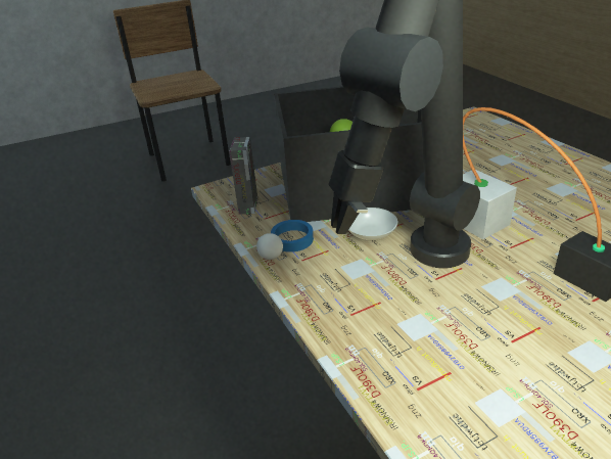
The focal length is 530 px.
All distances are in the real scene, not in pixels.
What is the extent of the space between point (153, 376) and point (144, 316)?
12.55 inches

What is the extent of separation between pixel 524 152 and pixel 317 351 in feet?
3.06

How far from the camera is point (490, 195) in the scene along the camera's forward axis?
1120 millimetres

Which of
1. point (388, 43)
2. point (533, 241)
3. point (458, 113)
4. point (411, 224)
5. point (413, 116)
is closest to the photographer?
point (388, 43)

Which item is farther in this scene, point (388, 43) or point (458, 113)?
point (458, 113)

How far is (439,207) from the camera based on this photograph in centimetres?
101.9

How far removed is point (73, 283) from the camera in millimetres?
2218

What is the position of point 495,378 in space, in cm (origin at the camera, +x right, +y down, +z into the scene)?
(30.2, 23.8, 84.6)

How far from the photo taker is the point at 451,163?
3.156 feet

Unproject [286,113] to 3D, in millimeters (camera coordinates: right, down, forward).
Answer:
(-51, -310, 1414)

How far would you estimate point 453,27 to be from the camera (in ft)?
2.64

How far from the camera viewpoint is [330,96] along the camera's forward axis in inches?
55.19

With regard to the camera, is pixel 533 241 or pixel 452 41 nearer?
pixel 452 41

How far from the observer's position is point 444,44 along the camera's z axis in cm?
81.8

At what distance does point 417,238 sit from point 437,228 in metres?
0.07

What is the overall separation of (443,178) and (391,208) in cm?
29.3

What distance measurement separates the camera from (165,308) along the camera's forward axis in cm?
205.3
